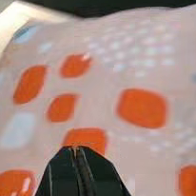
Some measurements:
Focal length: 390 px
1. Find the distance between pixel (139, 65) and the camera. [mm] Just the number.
500
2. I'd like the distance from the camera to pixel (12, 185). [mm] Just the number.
399
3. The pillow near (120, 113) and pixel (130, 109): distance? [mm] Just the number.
12
